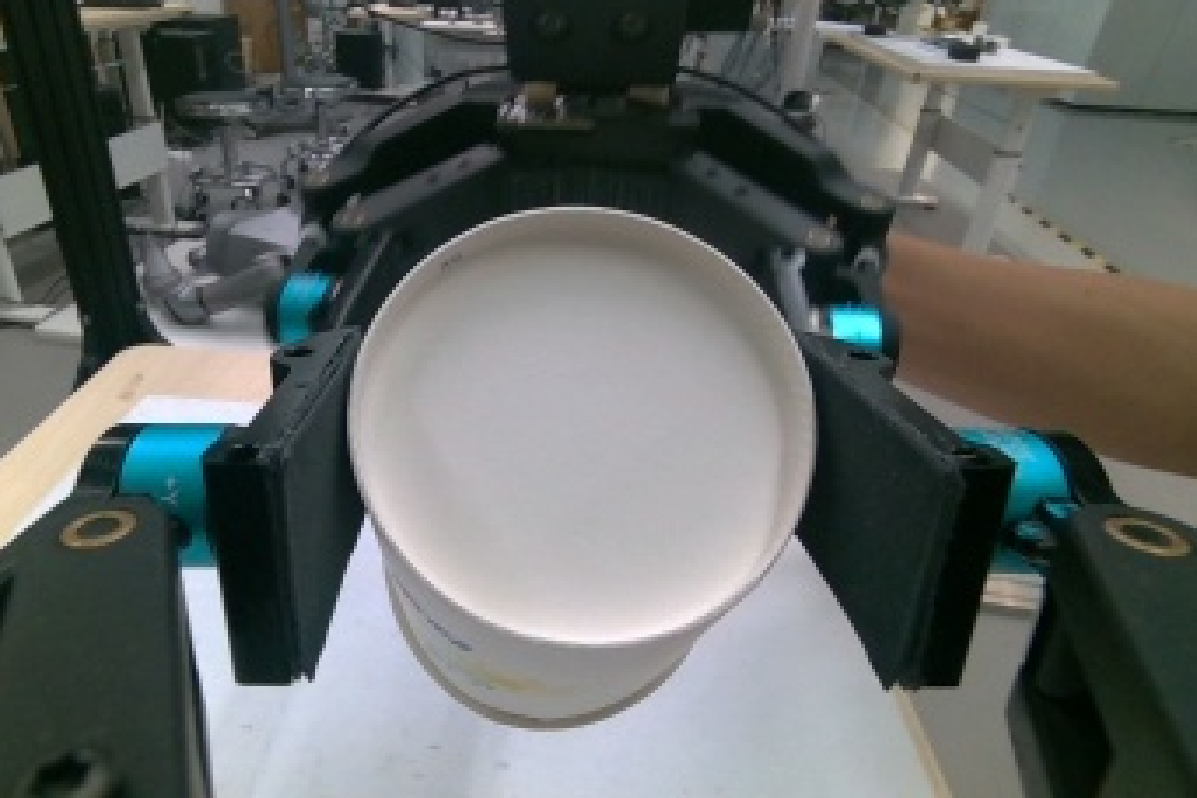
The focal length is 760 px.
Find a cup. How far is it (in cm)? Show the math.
Location: (586, 432)
Edges: (371, 518), (809, 396)
Span in pixels = √((809 − 371)² + (518 − 396)²) = 455 px
Real span ≈ 4.8 cm
Depth = focal length × real span ÷ span in pixels = 760 × 4.8 ÷ 455 = 8.0 cm
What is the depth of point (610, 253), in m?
0.09
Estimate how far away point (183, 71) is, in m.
2.87
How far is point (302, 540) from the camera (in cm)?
7.6
